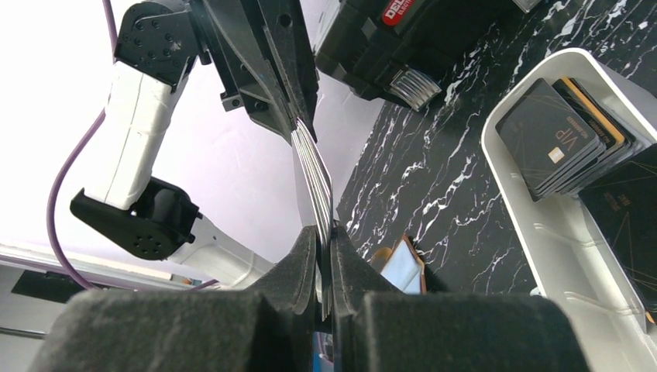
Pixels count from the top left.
Tell me how far it is between the point at <126, 222> and the point at <333, 242>. Measure in cm. Just the number.
Answer: 36.9
distance camera the point at <243, 122>
Measure in cm. Just the number.
Answer: 74.8
Please determine whether the point at <583, 66> is closer to the camera than the point at <101, 20>. Yes or no?
Answer: yes
How much farther away does the point at <242, 260> sit than the point at <238, 70>? Measure in cm. Just the number.
Answer: 26.1
At what distance from the camera does the point at <333, 242> appear? Measure in cm. Just the number.
Answer: 11.7
What depth would a depth sensor at the camera report for the point at <126, 222>? Measure in cm. Just the number.
Answer: 39.6
Between the point at <242, 260> and the point at <583, 66>, how far is it? Measure in cm. Just the number.
Answer: 45.1
